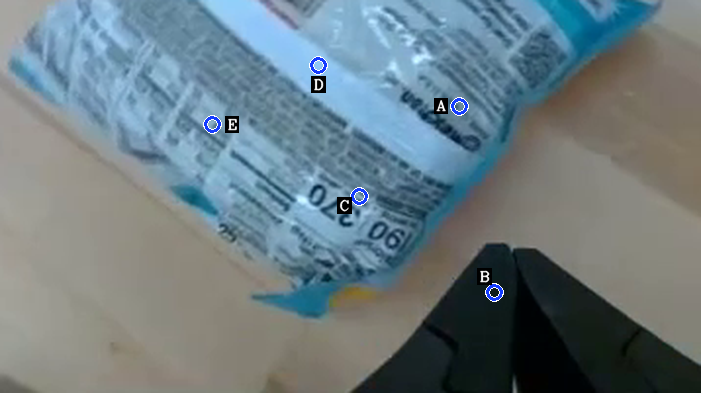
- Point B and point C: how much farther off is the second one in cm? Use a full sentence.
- The depth of point C exceeds that of point B by 6.4 centimeters.
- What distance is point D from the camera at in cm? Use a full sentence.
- The camera sees point D at a depth of 14.2 centimeters.
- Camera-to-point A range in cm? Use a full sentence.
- The estimated depth of point A from the camera is 13.7 centimeters.
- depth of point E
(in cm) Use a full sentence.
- The camera sees point E at a depth of 15.3 centimeters.
